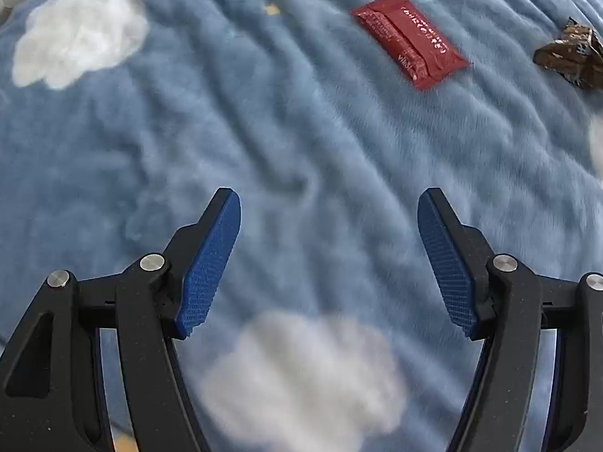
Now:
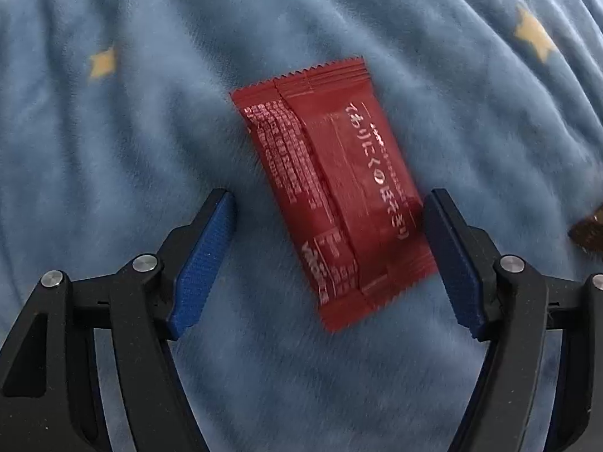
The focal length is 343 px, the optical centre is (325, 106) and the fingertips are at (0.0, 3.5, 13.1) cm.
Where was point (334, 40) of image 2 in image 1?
out of view
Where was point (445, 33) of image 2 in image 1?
out of view
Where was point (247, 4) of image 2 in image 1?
out of view
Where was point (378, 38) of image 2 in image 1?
out of view
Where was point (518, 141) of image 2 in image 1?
[487, 19]
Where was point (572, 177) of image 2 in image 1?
[525, 34]
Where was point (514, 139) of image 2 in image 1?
[485, 18]
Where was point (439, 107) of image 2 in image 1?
[442, 7]
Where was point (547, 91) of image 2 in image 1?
out of view
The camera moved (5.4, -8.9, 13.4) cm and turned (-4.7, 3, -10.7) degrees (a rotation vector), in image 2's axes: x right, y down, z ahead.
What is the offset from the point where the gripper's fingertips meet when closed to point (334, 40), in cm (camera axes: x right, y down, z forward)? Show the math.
In image 1: out of view, so can't triangulate
Depth ≈ 14.0 cm
Right of the camera = (x − centre x) × depth / focal length = (334 − 325) × 14.0 / 343 = 0.4 cm
Down from the camera = (y − centre y) × depth / focal length = (40 − 106) × 14.0 / 343 = -2.7 cm
From the fingertips = (right, down, depth) − fingertips = (0.4, -2.7, 14.0) − (0.0, 3.5, 13.1) = (0.4, -6.2, 0.9) cm
Between the fingers? no
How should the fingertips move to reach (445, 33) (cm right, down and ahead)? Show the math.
In image 1: out of view, so can't triangulate
Depth ≈ 15.3 cm
Right of the camera ≈ 5.6 cm
Down from the camera ≈ -3.5 cm
From the fingertips = (right, down, depth) − fingertips = (5.6, -3.5, 15.3) − (0.0, 3.5, 13.1) = (5.6, -7.0, 2.2) cm
Between the fingers? no
